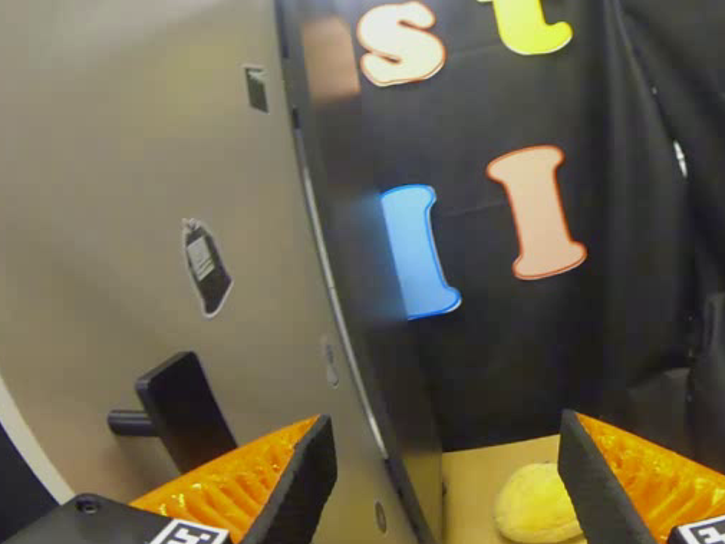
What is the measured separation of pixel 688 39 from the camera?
0.53m

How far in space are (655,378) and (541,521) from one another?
51.4cm

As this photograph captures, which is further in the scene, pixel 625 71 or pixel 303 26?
pixel 625 71

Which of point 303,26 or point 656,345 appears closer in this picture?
point 303,26

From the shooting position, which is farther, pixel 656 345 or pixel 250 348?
pixel 656 345

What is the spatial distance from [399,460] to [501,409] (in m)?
0.58

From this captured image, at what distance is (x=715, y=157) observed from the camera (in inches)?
22.42

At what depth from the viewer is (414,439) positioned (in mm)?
508

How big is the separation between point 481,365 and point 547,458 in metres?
0.27

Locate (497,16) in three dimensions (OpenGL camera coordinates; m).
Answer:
(0.265, 0.612, -0.796)

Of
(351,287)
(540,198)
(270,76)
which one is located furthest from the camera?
(540,198)

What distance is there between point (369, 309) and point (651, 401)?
76.2cm

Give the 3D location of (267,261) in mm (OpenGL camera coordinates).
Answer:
(-61, 6, -290)

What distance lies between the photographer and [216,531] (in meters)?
0.08

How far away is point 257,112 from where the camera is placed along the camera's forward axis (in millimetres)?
306

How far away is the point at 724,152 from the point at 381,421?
68.9 centimetres

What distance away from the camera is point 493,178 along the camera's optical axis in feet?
2.81

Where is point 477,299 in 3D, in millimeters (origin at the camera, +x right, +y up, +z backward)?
(229, -65, -899)

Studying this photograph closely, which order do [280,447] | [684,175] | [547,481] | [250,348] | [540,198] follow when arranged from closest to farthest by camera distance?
[280,447] < [250,348] < [547,481] < [684,175] < [540,198]

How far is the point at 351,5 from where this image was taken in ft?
2.73

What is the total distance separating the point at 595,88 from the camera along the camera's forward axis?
77.9 cm

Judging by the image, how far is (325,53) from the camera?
0.43 metres

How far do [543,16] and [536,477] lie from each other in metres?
0.99
